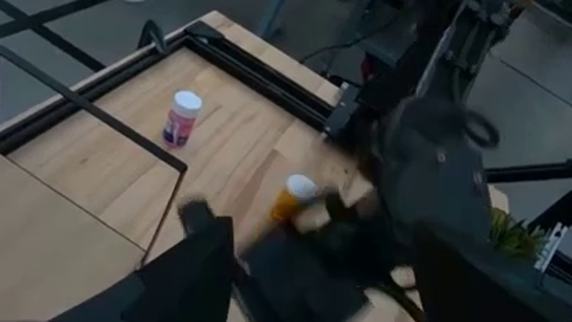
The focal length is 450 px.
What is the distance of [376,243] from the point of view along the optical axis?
26.3 cm

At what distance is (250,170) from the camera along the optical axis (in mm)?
693

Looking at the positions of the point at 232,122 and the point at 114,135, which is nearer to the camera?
the point at 114,135

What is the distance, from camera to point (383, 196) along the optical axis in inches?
9.81

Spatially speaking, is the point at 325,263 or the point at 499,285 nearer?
the point at 499,285

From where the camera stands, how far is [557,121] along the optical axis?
3.888 m

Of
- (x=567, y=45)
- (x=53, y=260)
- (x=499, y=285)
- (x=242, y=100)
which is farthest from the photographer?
(x=567, y=45)

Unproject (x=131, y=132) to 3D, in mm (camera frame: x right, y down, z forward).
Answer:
(-135, -25, 391)

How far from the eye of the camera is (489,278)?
0.240 ft

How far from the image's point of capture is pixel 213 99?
0.775 metres

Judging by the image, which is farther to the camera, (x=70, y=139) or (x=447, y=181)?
(x=70, y=139)

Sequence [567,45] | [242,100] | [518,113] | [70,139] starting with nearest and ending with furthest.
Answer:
[70,139] → [242,100] → [518,113] → [567,45]

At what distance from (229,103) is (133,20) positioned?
1814 millimetres

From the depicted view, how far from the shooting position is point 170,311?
0.206ft

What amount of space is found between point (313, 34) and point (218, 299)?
3.129 meters

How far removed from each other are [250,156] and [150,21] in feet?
1.012

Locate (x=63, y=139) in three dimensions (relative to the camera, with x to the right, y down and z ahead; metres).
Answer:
(-0.290, -0.028, 0.582)

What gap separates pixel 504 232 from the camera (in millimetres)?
706

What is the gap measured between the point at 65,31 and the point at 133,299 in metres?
2.299

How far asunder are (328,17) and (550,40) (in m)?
3.274

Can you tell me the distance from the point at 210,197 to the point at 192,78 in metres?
0.265

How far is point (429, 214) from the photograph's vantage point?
24.2 centimetres

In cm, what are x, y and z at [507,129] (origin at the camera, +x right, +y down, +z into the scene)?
(164.2, -23.2, 332.2)
